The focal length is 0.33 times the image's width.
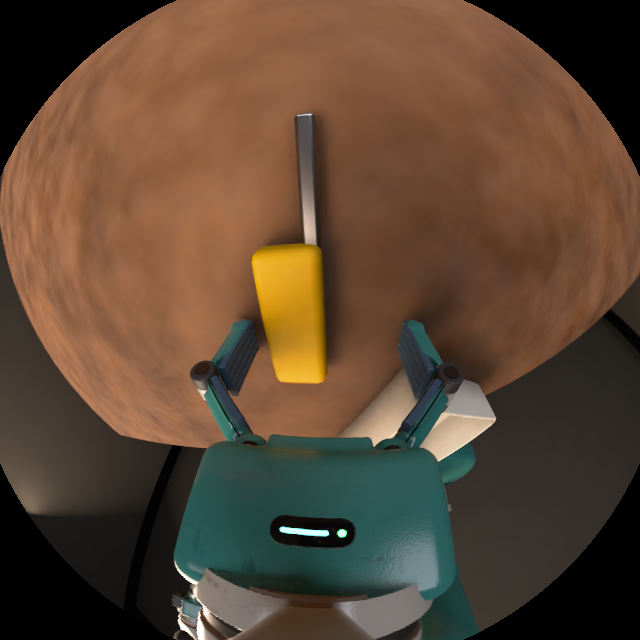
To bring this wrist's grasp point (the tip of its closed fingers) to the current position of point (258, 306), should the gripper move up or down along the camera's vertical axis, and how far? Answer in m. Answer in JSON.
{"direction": "up", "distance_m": 0.018}

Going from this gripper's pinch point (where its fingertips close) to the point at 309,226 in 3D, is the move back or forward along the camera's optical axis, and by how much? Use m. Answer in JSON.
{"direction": "back", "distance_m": 0.043}

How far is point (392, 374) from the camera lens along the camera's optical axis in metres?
0.153

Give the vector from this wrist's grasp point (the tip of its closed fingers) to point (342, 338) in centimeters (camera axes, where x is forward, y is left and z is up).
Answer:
(0.1, -1.0, -0.2)

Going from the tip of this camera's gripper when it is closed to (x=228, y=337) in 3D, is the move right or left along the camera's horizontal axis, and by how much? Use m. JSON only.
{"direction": "left", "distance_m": 0.059}

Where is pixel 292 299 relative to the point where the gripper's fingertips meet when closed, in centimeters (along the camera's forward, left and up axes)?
(-3.3, 1.8, 2.0)

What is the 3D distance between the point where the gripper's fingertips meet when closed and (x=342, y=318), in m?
0.016

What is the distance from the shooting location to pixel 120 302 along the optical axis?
13.1 centimetres

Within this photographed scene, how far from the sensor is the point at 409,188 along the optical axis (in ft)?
0.282

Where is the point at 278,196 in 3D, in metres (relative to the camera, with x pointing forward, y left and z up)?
(0.093, 0.021, 0.062)

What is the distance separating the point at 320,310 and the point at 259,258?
0.040 m

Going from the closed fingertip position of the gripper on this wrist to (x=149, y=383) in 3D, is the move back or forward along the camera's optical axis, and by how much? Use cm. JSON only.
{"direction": "forward", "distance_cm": 5.4}

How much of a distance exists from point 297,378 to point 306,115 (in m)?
0.148

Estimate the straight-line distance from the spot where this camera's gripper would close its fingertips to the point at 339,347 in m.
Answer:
0.013

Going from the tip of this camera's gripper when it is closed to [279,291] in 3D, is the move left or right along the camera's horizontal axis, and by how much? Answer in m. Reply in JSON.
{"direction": "left", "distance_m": 0.024}

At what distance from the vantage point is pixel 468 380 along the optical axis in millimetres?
157

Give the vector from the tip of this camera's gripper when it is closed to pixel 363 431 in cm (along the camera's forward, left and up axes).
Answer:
(2.4, -3.2, -8.5)

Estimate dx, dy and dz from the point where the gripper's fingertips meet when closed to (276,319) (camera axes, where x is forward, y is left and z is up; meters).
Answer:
(-0.026, 0.028, 0.010)

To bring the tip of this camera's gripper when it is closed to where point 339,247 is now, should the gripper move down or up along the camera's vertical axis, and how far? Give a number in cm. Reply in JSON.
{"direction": "up", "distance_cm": 4.8}

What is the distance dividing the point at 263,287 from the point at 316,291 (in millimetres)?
26
